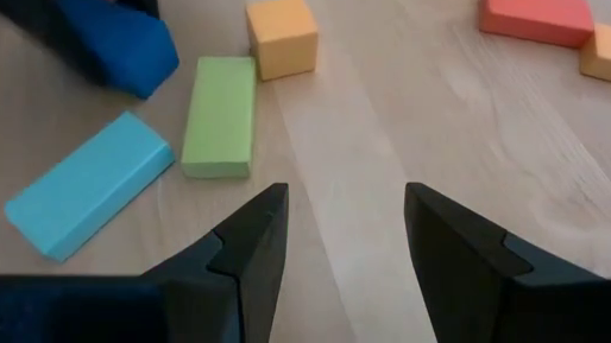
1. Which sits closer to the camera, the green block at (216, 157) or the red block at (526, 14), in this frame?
That would be the green block.
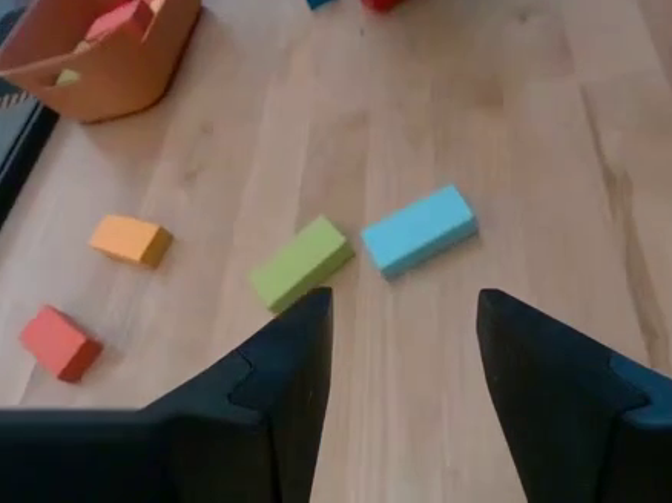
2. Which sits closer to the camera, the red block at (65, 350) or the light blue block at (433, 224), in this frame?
That would be the light blue block.
